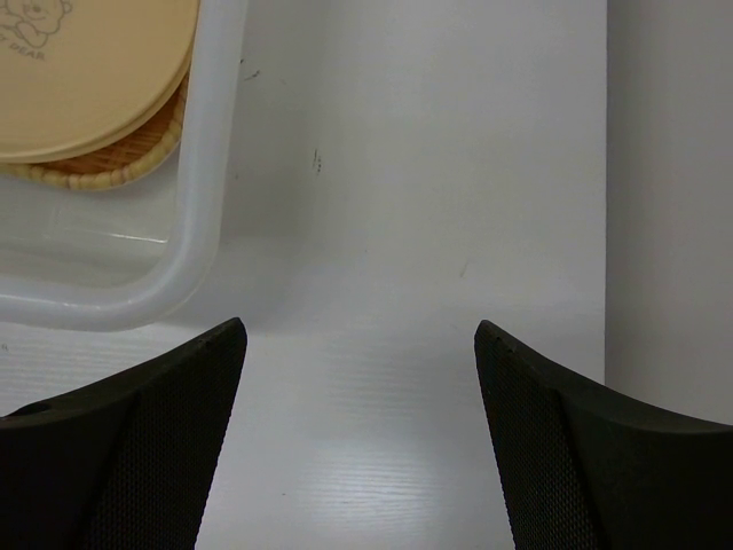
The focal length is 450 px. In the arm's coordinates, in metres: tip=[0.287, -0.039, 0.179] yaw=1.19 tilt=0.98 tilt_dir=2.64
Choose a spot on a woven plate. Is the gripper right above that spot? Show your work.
Woven plate: at (115, 165)
Spot straight below the gripper: (328, 323)
Error right in the image ≈ -0.133 m
Error up in the image ≈ 0.096 m
Image right, in the arm's axes = (cos(yaw), sin(yaw)) = (cos(1.19), sin(1.19)) = (0.372, 0.928)
Image up, in the arm's axes = (-sin(yaw), cos(yaw)) = (-0.928, 0.372)
Move = error right × image right + error up × image up = -0.133 × (0.372, 0.928) + 0.096 × (-0.928, 0.372) = (-0.139, -0.088) m
Goal = tip + move = (0.287, -0.039) + (-0.139, -0.088) = (0.148, -0.127) m
Length of the move = √((-0.139)² + (-0.088)²) = 0.165 m
Lined up (within 0.02 m)? 0.165 ≥ 0.02, so no
